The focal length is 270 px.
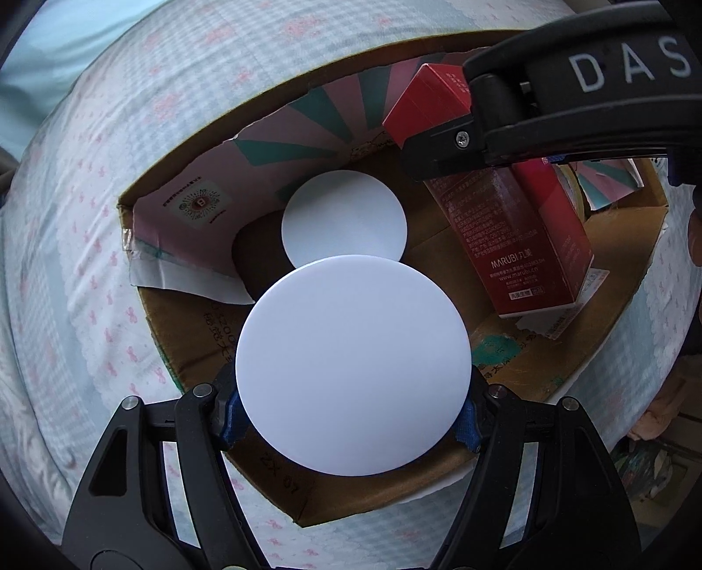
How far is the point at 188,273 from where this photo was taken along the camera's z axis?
0.117 m

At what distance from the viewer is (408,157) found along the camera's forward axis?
0.323 feet

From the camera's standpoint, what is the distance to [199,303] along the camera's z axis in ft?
0.390

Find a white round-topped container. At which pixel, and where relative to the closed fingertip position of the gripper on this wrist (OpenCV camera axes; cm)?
[353,366], offset (0.1, -1.0, -6.5)

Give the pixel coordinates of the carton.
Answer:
[531,246]

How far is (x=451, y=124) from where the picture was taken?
0.070 metres

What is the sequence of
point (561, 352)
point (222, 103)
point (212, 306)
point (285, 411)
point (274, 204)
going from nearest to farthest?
1. point (285, 411)
2. point (561, 352)
3. point (212, 306)
4. point (274, 204)
5. point (222, 103)

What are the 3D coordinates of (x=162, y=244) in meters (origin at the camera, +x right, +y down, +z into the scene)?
(-0.092, -0.012, 0.109)

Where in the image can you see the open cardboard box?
(584, 351)

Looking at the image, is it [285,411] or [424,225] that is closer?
[285,411]

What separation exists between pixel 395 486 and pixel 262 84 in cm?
29.8

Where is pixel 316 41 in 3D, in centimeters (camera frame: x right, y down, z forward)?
(-3.4, -22.9, 20.0)

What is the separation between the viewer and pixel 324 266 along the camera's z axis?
6.8cm

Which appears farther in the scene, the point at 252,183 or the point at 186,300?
the point at 252,183

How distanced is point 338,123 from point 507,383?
157 millimetres

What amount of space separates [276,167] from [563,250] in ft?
0.462

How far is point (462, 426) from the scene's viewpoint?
0.229ft

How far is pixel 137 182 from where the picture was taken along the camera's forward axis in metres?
0.090

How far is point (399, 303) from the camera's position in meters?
0.068

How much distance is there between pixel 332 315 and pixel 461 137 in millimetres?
62
